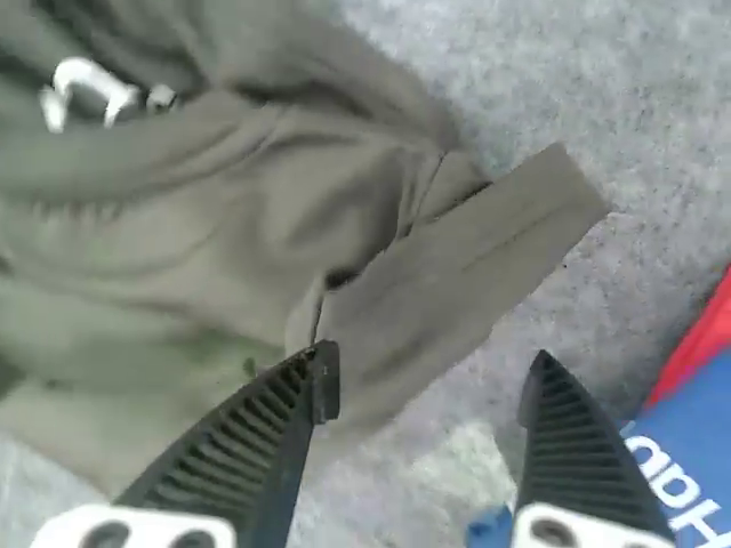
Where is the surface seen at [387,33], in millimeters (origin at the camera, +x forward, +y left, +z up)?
(171, -4, 80)

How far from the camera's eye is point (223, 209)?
176 mm

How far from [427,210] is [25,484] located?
0.218 metres

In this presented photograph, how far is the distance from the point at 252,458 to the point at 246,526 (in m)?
0.014

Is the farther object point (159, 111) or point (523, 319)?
point (523, 319)

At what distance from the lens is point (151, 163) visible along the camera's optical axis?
170 millimetres

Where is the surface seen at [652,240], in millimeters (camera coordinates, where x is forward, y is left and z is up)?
(196, -104, 13)

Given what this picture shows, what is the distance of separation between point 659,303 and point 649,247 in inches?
0.96

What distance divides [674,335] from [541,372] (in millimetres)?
124

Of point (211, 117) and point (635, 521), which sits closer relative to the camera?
point (635, 521)

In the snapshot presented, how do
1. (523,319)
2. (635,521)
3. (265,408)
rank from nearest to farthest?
(635,521), (265,408), (523,319)

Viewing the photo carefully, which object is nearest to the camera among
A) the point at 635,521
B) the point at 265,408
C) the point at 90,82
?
the point at 635,521

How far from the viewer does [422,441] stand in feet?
0.739

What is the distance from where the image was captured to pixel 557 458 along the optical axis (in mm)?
90

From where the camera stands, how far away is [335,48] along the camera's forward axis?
0.173 meters

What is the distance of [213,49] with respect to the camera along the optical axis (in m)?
0.173

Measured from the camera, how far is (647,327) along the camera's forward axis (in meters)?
0.208

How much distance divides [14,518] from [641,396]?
28.9 centimetres

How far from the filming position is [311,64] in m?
0.174

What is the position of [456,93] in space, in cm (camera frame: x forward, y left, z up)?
(17.8, -2.7, 6.3)

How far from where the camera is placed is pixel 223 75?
0.175 metres

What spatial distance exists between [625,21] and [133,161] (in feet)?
0.552

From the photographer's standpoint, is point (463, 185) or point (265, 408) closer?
point (265, 408)
